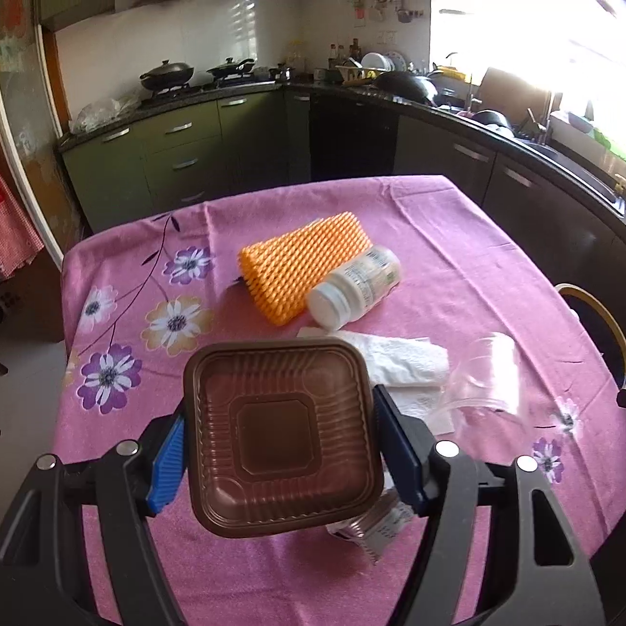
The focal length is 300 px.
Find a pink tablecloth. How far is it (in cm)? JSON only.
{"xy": [458, 270], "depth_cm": 29.6}
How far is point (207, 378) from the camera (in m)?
0.100
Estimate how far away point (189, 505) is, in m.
0.161
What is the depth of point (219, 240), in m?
0.345
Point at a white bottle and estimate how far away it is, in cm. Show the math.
Location: (352, 289)
Edge pixels: (338, 267), (372, 308)
Size in the image = √((372 − 338)² + (308 − 267)²) = 53 px
Actual size ≈ 4.3 cm
Depth = focal length × actual size / size in the image = 300 × 4.3 / 53 = 24.3 cm
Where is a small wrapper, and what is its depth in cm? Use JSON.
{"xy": [367, 530], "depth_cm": 12.4}
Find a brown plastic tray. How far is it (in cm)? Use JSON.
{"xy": [282, 434], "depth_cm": 10.0}
